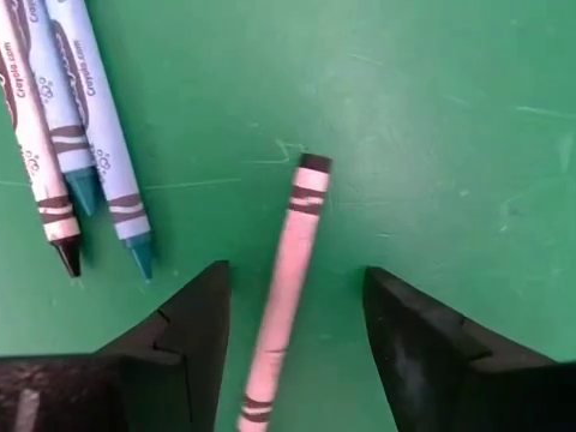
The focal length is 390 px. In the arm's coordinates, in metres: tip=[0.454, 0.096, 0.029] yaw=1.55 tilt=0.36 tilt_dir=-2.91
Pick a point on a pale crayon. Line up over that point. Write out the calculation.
Pale crayon: pixel (283, 264)
Where the gripper would land: (300, 283)
Gap right in the image ≈ -0.005 m
Gap up in the image ≈ 0.006 m
Image right, in the arm's axes = (cos(yaw), sin(yaw)) = (cos(1.55), sin(1.55)) = (0.021, 1.000)
Image up, in the arm's axes = (-sin(yaw), cos(yaw)) = (-1.000, 0.021)
Move = gap right × image right + gap up × image up = -0.005 × (0.021, 1.000) + 0.006 × (-1.000, 0.021) = (-0.006, -0.005) m
Goal = tip + move = (0.454, 0.096) + (-0.006, -0.005) = (0.448, 0.091) m
Distance to move = √((-0.006)² + (-0.005)²) = 0.008 m
Already lined up (within 0.02 m)? 0.008 < 0.02, so yes
